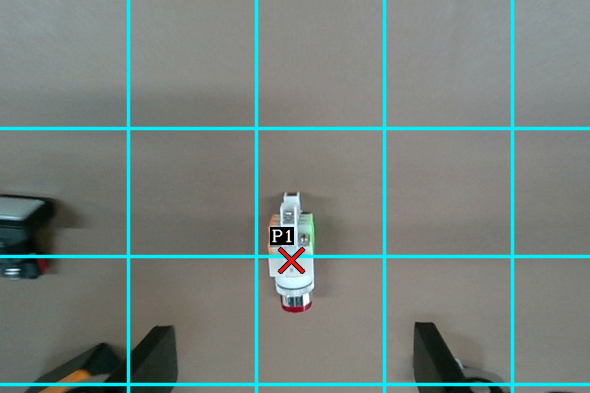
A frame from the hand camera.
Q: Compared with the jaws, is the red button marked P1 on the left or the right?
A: left
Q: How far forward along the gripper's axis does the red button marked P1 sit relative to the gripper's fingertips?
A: 10.6 cm
